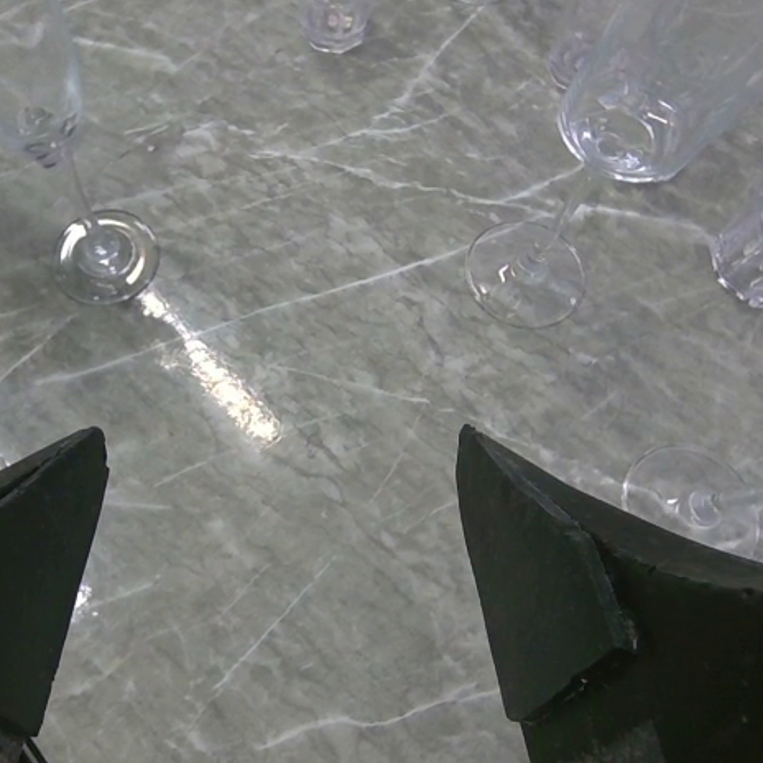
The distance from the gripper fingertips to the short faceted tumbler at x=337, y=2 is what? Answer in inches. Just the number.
17.1
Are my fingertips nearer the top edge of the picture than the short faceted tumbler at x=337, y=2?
no
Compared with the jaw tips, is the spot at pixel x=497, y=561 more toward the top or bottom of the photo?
bottom
